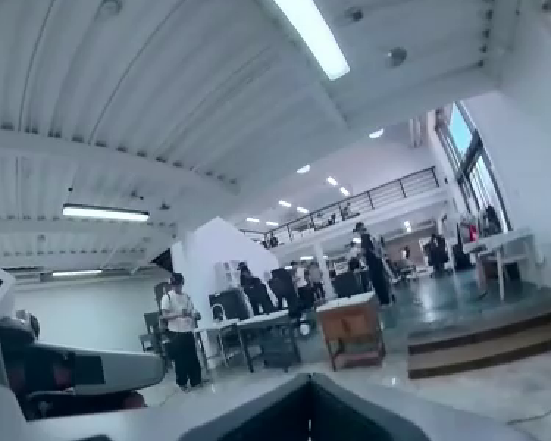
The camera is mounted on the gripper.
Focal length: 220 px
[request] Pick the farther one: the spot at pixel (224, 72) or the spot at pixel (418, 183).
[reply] the spot at pixel (418, 183)
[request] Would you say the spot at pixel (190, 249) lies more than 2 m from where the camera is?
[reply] yes
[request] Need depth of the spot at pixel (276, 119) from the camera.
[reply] 2.40 m
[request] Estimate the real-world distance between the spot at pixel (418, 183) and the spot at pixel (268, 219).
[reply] 3.42 m
